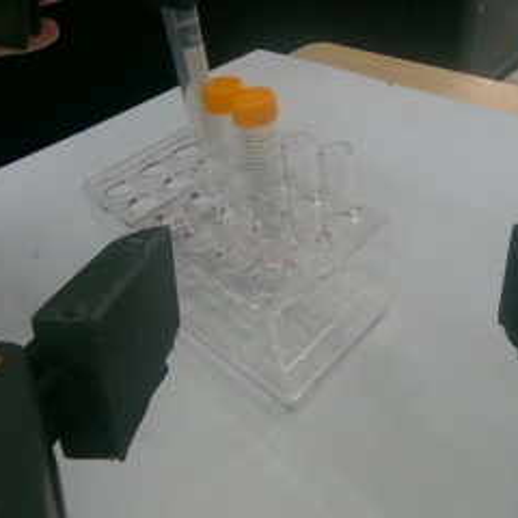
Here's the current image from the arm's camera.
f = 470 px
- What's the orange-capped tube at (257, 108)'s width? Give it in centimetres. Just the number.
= 1.9
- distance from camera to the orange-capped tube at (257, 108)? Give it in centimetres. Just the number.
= 20.9
